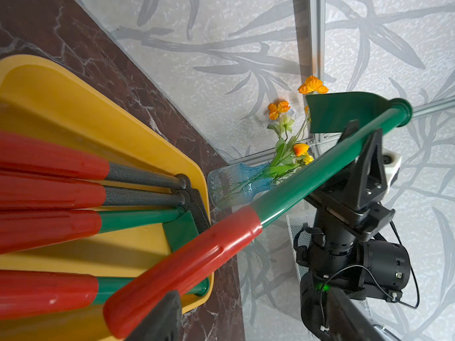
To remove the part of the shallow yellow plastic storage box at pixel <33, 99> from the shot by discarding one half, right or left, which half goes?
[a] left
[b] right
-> [a]
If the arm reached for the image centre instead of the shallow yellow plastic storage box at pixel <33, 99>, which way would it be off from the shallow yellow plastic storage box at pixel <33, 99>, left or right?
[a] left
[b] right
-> [b]
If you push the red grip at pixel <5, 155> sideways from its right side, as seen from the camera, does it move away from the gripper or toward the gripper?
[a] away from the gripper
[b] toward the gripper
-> [a]
